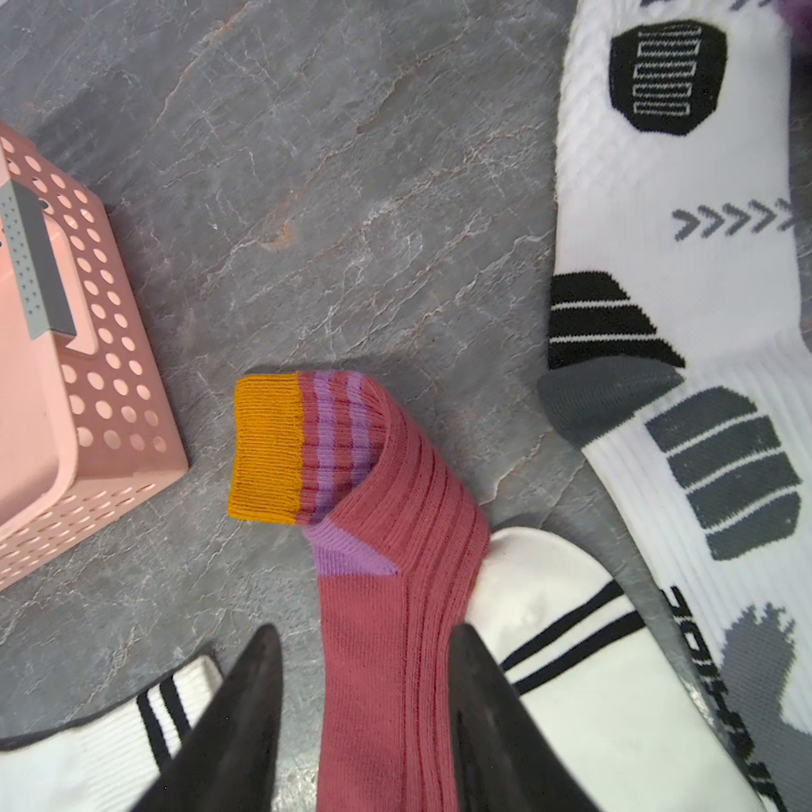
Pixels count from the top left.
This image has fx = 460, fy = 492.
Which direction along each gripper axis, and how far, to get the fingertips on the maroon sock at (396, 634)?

right: 1.5 cm; down: 9.6 cm; forward: 7.8 cm

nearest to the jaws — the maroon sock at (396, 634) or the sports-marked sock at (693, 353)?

the maroon sock

